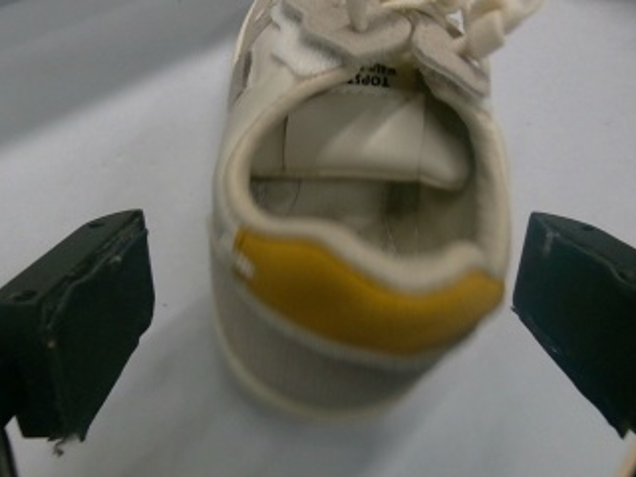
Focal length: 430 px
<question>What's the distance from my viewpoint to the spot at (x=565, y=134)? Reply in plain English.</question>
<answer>I'd say 186 millimeters.</answer>
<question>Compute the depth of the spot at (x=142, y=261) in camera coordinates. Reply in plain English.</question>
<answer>Estimated at 88 millimeters.</answer>
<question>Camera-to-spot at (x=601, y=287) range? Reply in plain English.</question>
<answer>Depth: 75 millimeters.</answer>
